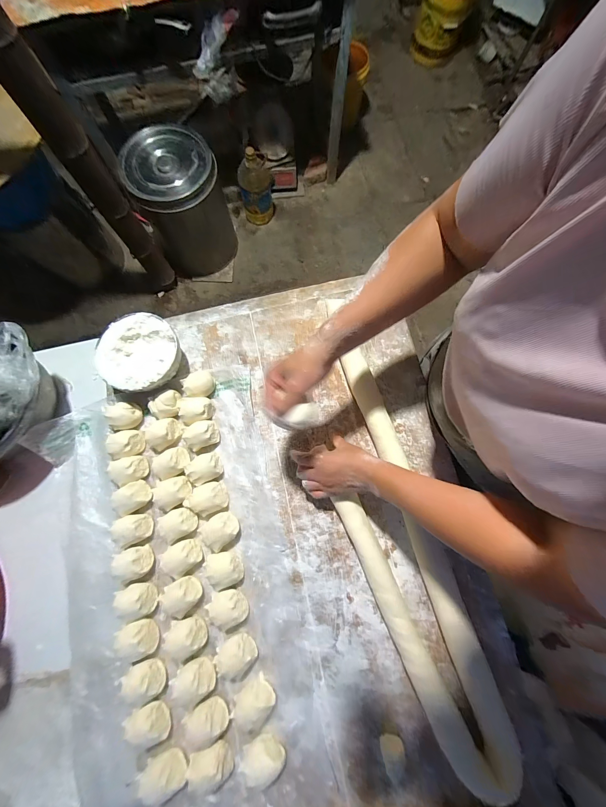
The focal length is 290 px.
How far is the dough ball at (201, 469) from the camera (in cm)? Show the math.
Opposite edges: (185, 474), (222, 463)
Actual size ≈ 6.8 cm
Size in the image = √((222 - 185)² + (474 - 463)²) = 39 px
Depth = focal length × actual size / size in the image = 290 × 6.8 / 39 = 50.6 cm
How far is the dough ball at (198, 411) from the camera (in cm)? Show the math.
Opposite edges: (178, 411), (214, 411)
Actual size ≈ 6.6 cm
Size in the image = 214 - 178 = 36 px
Depth = focal length × actual size / size in the image = 290 × 6.6 / 36 = 53.2 cm
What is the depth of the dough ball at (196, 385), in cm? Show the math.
Opposite edges: (181, 383), (215, 383)
Actual size ≈ 6.5 cm
Size in the image = 215 - 181 = 34 px
Depth = focal length × actual size / size in the image = 290 × 6.5 / 34 = 55.4 cm
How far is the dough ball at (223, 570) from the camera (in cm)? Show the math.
Opposite edges: (205, 575), (243, 565)
Actual size ≈ 6.4 cm
Size in the image = √((243 - 205)² + (575 - 565)²) = 39 px
Depth = focal length × actual size / size in the image = 290 × 6.4 / 39 = 47.6 cm
